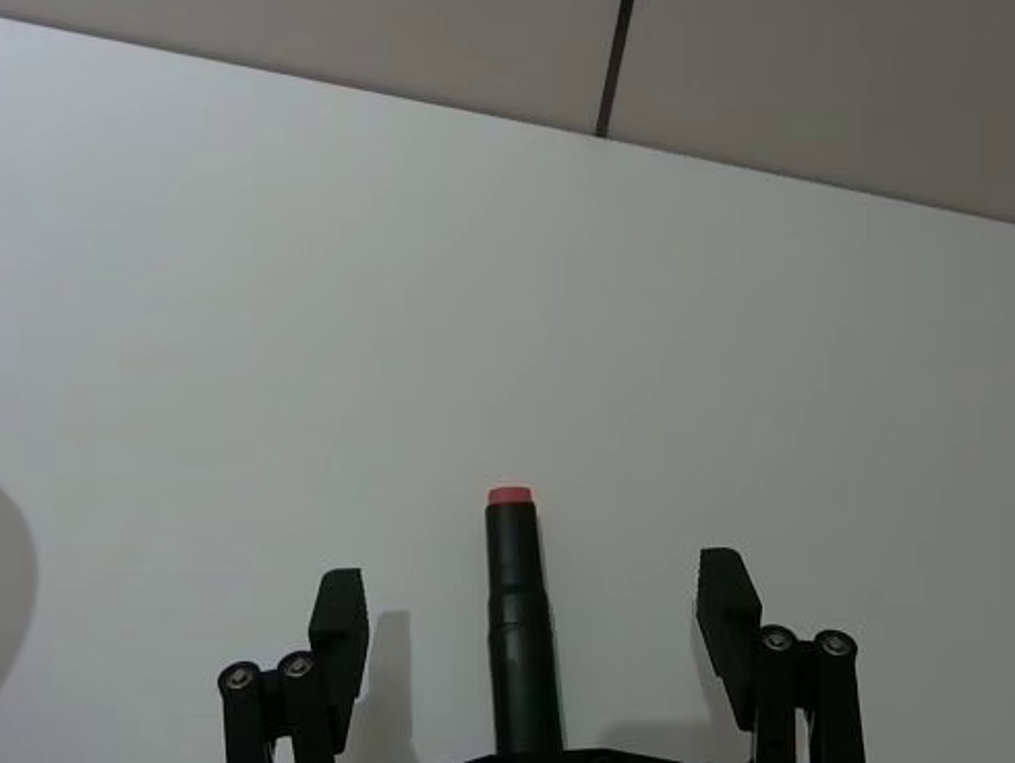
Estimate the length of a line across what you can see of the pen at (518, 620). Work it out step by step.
True span ≈ 1.5 cm
Edges: (489, 623), (549, 618)
Apparent span = sqrt((549 - 489)^2 + (623 - 618)^2) = 60 px
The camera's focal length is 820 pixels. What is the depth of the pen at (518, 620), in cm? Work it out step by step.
Distance from the camera = focal length * true span / apparent span = 820 * 1.5 / 60 = 20.5 cm
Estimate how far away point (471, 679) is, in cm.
21.6
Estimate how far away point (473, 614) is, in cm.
22.6
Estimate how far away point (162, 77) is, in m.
0.337
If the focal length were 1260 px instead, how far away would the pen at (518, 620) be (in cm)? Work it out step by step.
Distance from the camera = focal length * true span / apparent span = 1260 * 1.5 / 60 = 31.5 cm
